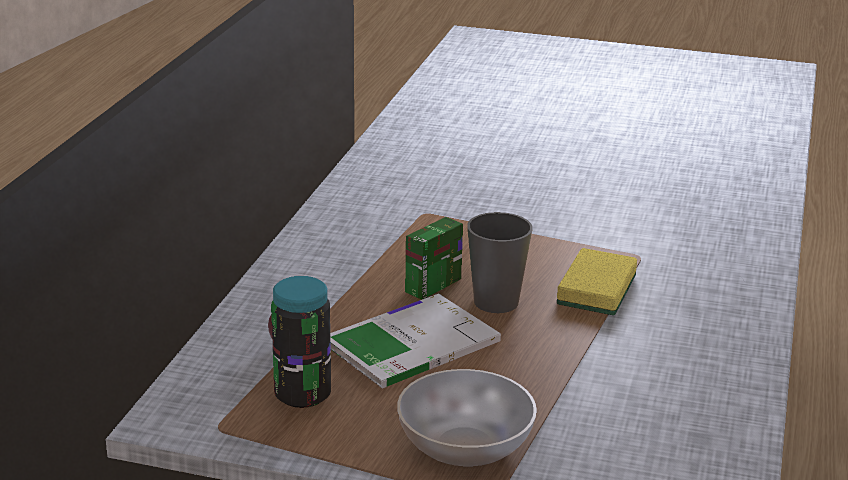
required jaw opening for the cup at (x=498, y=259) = 0.06 m
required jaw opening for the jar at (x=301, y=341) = 0.06 m
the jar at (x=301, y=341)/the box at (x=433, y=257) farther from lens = the box
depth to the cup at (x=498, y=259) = 1.64 m
